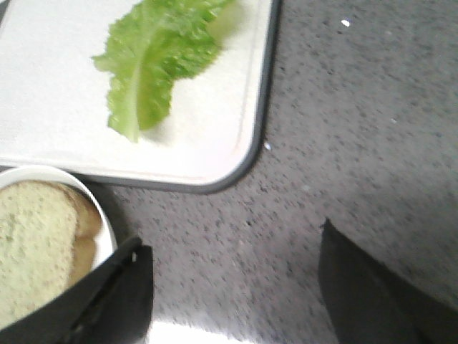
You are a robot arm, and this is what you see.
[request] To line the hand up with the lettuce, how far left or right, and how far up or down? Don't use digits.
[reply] Six centimetres left and six centimetres up
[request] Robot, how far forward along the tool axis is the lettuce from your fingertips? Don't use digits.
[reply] Twenty centimetres
